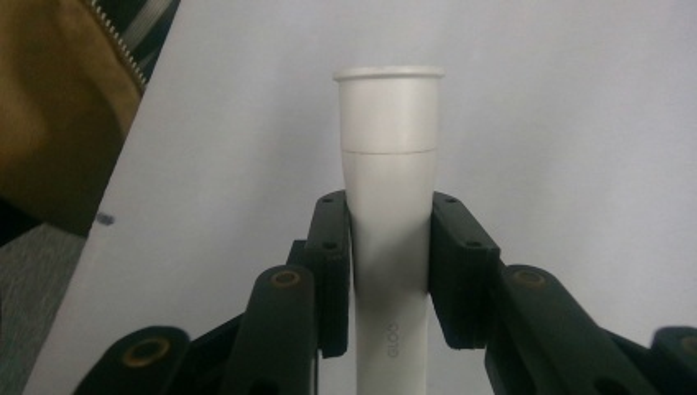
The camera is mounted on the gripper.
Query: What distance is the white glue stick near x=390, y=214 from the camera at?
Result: 85 millimeters
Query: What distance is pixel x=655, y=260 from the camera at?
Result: 153 millimeters
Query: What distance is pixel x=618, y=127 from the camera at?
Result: 145 millimeters
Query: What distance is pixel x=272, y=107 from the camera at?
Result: 131 millimeters
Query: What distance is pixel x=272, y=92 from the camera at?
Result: 130 millimeters
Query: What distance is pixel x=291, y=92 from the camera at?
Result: 131 millimeters
